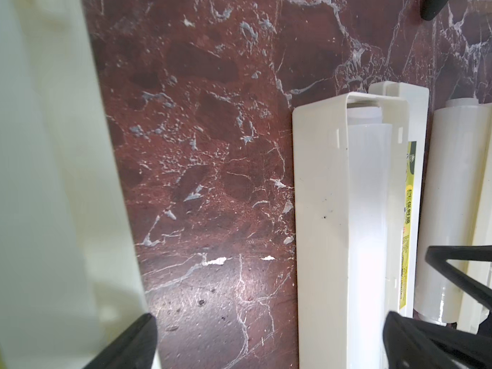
Query: How far must the arm move sideways so the gripper is aligned with the milky plastic wrap roll seen at column 460, row 129 in inches?
Result: right: 10.8
Query: In the camera on the hand, the milky plastic wrap roll seen at column 460, row 129 is how much up or down from the gripper center line in inches?
Result: up: 0.1
Query: Is the milky plastic wrap roll seen at column 460, row 129 beyond where the jaws end up after a 4.5 inches advance along their pointing direction? Reply YES or NO.
Result: YES
